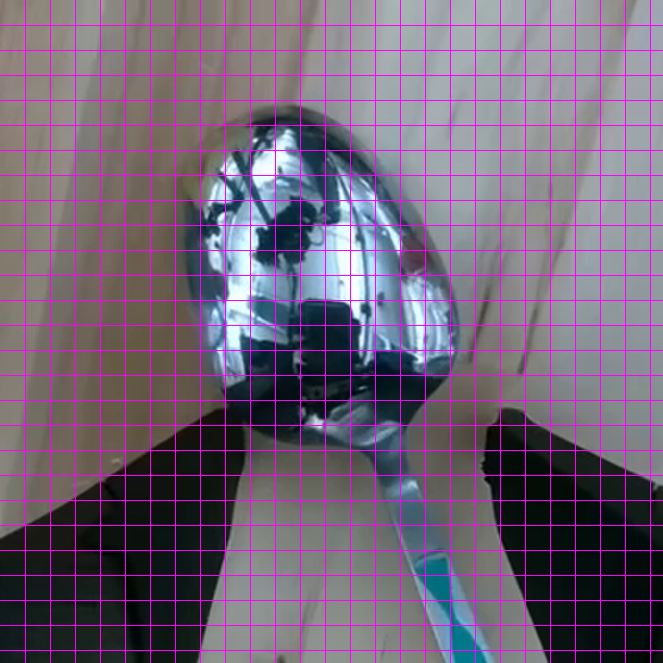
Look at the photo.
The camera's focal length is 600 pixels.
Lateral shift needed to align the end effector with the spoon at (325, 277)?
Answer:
left: 0.7 cm
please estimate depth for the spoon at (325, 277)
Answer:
9.2 cm
